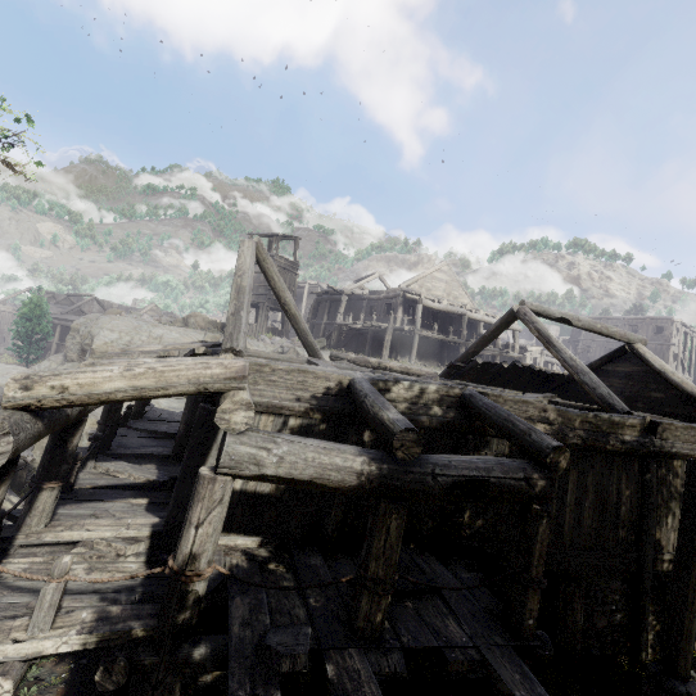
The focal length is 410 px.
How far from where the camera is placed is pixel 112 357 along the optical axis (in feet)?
28.2

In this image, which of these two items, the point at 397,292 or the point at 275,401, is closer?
the point at 275,401

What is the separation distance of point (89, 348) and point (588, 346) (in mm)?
52862

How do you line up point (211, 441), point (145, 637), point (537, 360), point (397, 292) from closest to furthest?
point (145, 637) → point (211, 441) → point (397, 292) → point (537, 360)

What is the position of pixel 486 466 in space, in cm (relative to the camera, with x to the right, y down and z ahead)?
(186, 161, 564)

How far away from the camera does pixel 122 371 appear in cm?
459

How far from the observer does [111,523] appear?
6676 millimetres

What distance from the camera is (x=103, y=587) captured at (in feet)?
17.6

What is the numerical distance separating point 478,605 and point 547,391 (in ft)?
45.7

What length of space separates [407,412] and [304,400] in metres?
1.93

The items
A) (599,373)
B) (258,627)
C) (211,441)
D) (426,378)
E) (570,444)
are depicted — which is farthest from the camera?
(599,373)

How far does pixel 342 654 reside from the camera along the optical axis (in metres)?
4.80

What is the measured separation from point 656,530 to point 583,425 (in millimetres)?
3096

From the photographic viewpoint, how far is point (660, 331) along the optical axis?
156 ft

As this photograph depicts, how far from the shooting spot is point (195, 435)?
663 centimetres

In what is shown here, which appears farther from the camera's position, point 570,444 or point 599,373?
point 599,373

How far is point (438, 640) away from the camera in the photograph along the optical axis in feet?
17.5

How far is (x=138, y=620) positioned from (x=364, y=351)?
27.6m

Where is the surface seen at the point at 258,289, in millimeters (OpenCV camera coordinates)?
(-6993, -4546, 31673)

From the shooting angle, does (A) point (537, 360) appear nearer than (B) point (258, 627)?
No

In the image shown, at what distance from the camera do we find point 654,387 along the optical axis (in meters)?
14.1

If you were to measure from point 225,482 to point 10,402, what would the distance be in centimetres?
237

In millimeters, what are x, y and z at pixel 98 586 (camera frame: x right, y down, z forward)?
(-3304, 3139, 5371)
